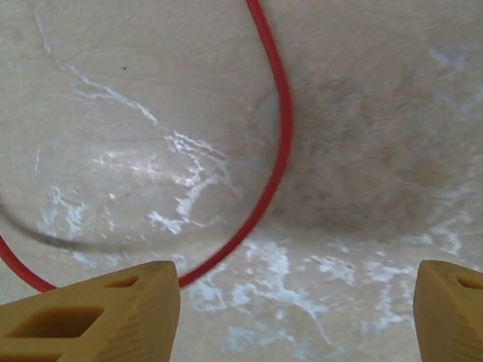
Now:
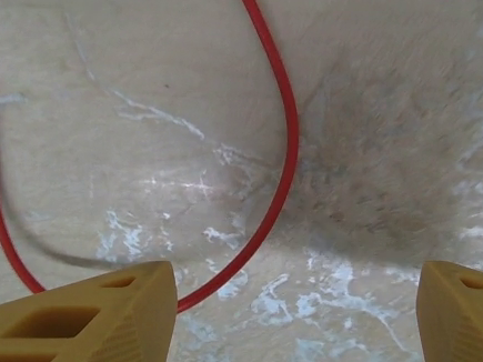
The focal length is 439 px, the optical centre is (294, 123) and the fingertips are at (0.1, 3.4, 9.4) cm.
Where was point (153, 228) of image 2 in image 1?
[97, 207]
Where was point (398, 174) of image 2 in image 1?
[340, 178]
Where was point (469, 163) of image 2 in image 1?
[407, 174]
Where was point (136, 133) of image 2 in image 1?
[88, 112]
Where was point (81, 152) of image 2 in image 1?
[30, 125]
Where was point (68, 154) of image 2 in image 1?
[15, 126]
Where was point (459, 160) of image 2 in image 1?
[398, 170]
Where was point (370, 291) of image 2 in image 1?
[303, 286]
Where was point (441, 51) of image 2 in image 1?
[393, 66]
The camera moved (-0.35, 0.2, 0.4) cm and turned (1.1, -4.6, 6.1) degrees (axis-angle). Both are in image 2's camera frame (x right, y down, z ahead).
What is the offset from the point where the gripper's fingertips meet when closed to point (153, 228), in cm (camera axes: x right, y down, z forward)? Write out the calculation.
In image 1: (97, 207)
Lens distortion: small
Without the rotation = (97, 207) rotated by (-1.1, 4.6, -6.1) degrees = (147, 231)
Parallax in x = 147 − 153 = -6 px, too small to triangulate
Depth ≈ 13.7 cm
Right of the camera = (x − centre x) × depth / focal length = (153 − 294) × 13.7 / 439 = -4.4 cm
Down from the camera = (y − centre y) × depth / focal length = (228 − 123) × 13.7 / 439 = 3.3 cm
From the fingertips = (right, down, depth) − fingertips = (-4.4, 3.3, 13.7) − (0.1, 3.4, 9.4) = (-4.5, -0.1, 4.3) cm
If I closed now, would that point be between the fingertips? no
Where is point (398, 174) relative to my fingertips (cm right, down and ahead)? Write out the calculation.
In image 1: (340, 178)
Lens distortion: small
Without the rotation = (340, 178) rotated by (-1.1, 4.6, -6.1) degrees = (382, 180)
Parallax in x = 382 − 398 = -16 px
Pixels from centre = 382 − 294 = 88 px
Depth = (focal length × move right − pixels from centre × move ahead) / parallax = (439 × (-0.35) − 88 × 0.4) / (-16) = (-153.65 − 35.2) / (-16) = -188.85 / (-16) = 11.8 cm
Right of the camera = (x − centre x) × depth / focal length = (398 − 294) × 11.8 / 439 = 2.8 cm
Down from the camera = (y − centre y) × depth / focal length = (174 − 123) × 11.8 / 439 = 1.4 cm
From the fingertips = (right, down, depth) − fingertips = (2.8, 1.4, 11.8) − (0.1, 3.4, 9.4) = (2.7, -2.0, 2.4) cm
If I closed now, would that point be between the fingertips? no
